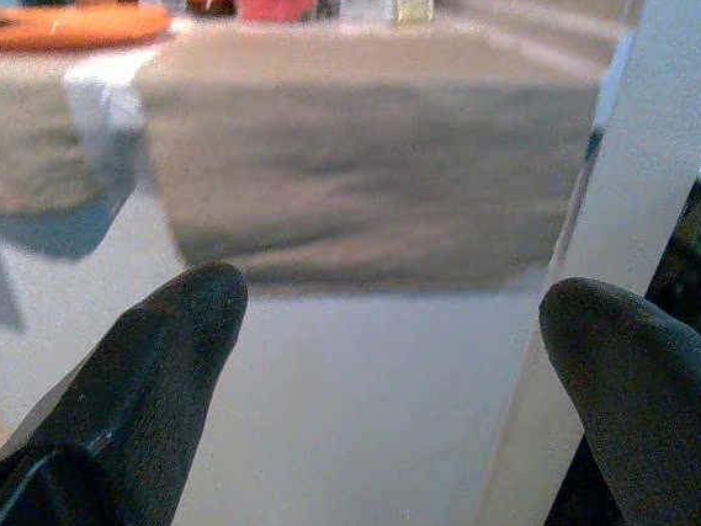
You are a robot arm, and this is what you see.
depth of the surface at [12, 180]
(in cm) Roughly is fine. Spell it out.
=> thirty-three centimetres
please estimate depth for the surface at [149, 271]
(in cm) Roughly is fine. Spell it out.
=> forty centimetres
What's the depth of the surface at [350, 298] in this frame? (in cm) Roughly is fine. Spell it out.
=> forty-two centimetres
